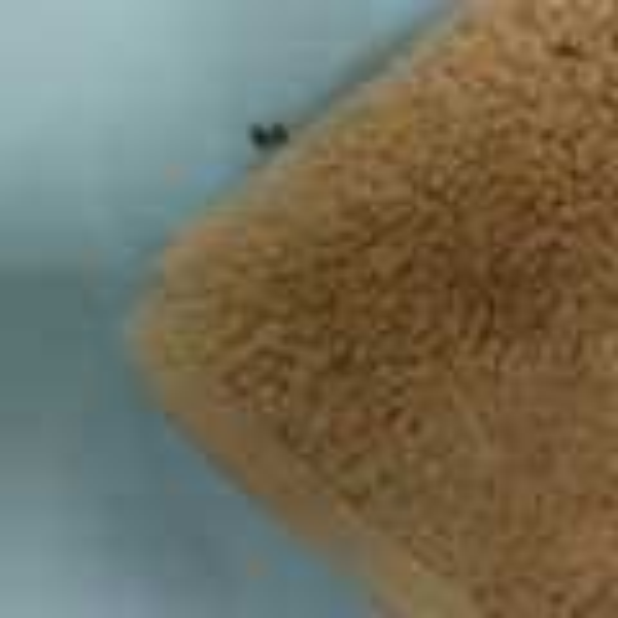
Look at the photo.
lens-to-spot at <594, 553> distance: 0.105 m.
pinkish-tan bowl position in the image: Not found.
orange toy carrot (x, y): Not visible.
